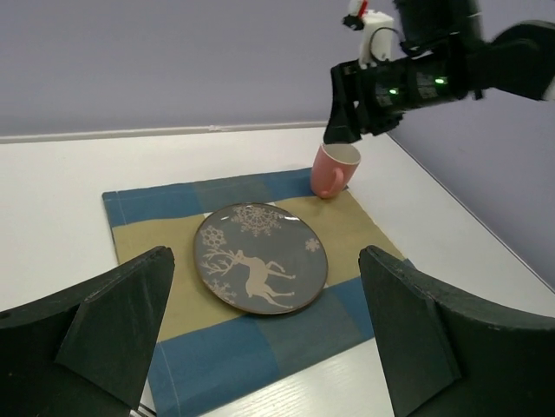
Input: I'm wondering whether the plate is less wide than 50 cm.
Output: yes
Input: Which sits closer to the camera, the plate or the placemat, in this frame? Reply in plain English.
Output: The nearer one is the placemat.
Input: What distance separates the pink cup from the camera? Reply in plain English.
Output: 65.7 cm, roughly.
